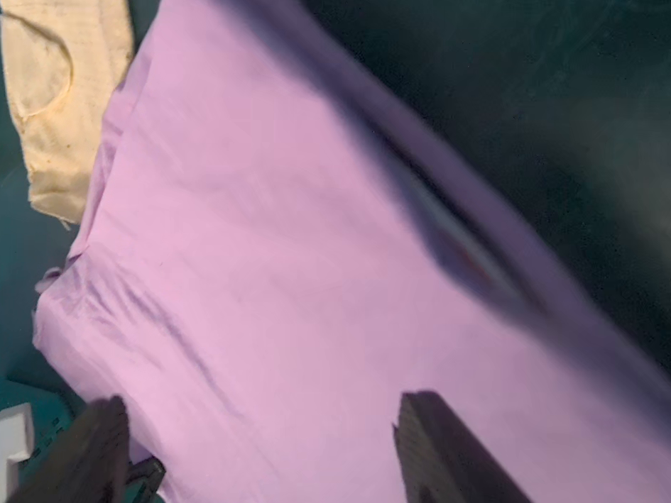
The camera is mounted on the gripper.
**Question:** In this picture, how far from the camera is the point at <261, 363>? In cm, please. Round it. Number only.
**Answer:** 22

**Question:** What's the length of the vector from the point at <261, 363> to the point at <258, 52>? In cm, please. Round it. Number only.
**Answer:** 13

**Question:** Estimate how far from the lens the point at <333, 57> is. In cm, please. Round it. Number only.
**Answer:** 15

